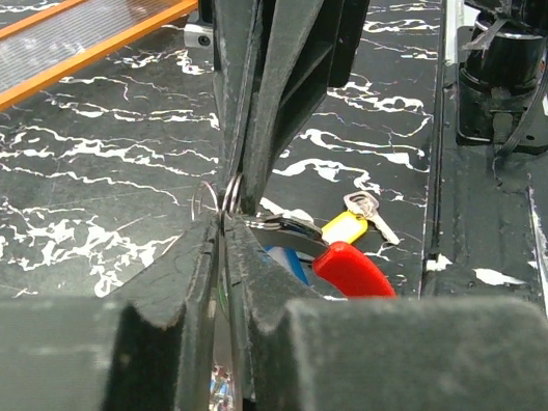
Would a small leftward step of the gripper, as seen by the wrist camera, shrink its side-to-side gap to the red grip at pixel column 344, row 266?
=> no
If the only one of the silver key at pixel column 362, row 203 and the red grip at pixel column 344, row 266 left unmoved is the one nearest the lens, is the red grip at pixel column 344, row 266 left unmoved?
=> yes
